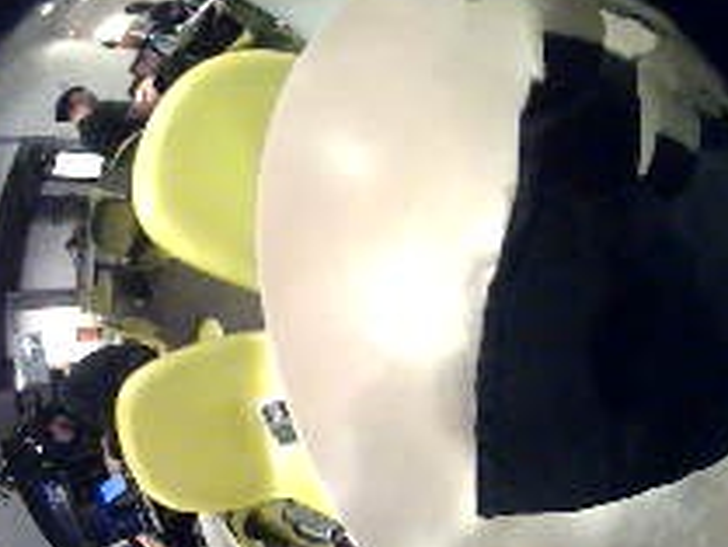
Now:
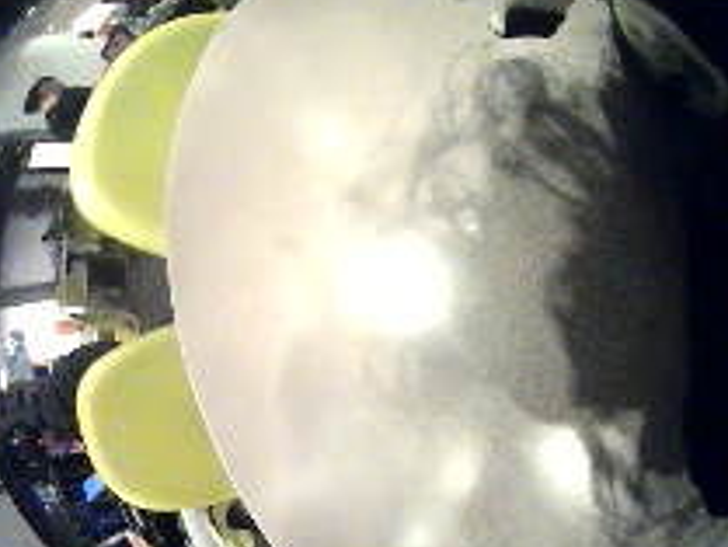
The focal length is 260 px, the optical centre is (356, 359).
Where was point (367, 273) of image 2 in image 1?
[435, 316]
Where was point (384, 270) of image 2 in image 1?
[446, 315]
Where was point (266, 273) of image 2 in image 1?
[363, 309]
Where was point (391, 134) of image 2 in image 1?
[452, 232]
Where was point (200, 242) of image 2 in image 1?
[300, 279]
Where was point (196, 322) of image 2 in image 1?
[294, 338]
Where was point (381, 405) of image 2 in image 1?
[441, 393]
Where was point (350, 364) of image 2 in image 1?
[422, 368]
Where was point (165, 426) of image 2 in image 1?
[201, 431]
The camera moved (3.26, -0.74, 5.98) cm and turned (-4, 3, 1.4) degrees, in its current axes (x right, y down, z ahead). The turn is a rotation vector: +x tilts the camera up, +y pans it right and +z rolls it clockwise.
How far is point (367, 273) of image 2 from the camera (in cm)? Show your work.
Same point in image 1: (435, 316)
Lens distortion: small
Without the rotation = (435, 316) rotated by (4, -3, -1.4) degrees = (420, 296)
Disparity in x = 420 - 367 = 53 px
Pixels from centre = 420 - 356 = 64 px
Depth = (focal length * move right - pixels from centre * move ahead) / disparity = (260 * 3.26 - 64 * 5.98) / 53 = (847.6 - 382.72) / 53 = 464.88 / 53 = 8.8 cm
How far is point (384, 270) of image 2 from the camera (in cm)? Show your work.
Same point in image 1: (446, 315)
Lens distortion: small
Without the rotation = (446, 315) rotated by (4, -3, -1.4) degrees = (431, 295)
Disparity in x = 431 - 384 = 47 px
Pixels from centre = 431 - 356 = 75 px
Depth = (focal length * move right - pixels from centre * move ahead) / disparity = (260 * 3.26 - 75 * 5.98) / 47 = (847.6 - 448.5) / 47 = 399.1 / 47 = 8.5 cm
